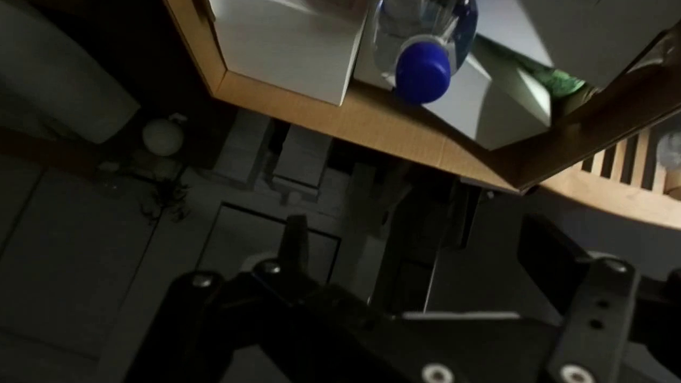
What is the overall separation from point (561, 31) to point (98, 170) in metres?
3.81

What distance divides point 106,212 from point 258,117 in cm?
153.4

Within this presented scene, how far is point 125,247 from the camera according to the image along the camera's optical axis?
3306 mm

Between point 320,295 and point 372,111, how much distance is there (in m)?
0.41

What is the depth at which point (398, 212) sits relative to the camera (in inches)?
102.06

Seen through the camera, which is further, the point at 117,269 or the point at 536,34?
the point at 117,269

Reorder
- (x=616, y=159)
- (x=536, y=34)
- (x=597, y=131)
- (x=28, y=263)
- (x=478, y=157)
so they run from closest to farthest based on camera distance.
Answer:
(x=536, y=34) → (x=597, y=131) → (x=478, y=157) → (x=616, y=159) → (x=28, y=263)

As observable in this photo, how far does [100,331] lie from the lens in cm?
317.6

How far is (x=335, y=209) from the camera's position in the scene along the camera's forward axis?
135.84 inches

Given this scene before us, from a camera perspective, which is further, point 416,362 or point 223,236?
point 223,236

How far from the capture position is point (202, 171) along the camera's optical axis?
3.40 metres

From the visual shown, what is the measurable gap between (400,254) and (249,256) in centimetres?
145.2

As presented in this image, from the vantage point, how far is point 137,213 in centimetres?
334.9

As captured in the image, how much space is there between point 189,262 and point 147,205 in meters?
0.59

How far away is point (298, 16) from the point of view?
341mm

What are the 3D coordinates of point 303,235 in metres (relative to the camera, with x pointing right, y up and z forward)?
(-0.013, -0.015, 0.139)

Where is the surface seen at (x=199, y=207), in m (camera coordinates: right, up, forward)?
(-1.205, -0.140, 3.369)

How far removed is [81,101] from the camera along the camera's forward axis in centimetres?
226.4

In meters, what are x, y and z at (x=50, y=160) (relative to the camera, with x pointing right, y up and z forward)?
(-2.510, 0.267, 3.420)

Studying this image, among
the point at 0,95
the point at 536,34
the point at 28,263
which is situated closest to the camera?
the point at 536,34

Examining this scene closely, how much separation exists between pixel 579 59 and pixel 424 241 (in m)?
2.22

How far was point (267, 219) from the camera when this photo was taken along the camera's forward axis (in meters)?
3.44

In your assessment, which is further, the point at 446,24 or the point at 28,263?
the point at 28,263
